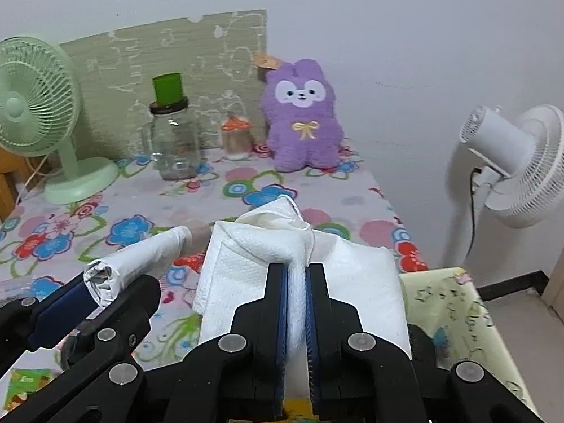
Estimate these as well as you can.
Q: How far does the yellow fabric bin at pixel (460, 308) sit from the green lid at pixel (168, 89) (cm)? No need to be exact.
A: about 53 centimeters
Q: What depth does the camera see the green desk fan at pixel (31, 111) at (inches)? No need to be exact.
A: about 17 inches
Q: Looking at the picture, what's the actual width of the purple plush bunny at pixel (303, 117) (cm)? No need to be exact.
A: about 13 centimeters
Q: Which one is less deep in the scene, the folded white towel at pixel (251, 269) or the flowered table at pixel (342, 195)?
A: the folded white towel
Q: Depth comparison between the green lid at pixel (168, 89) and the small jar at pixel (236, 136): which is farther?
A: the small jar
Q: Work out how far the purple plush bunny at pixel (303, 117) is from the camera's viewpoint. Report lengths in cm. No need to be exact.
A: about 60 centimeters
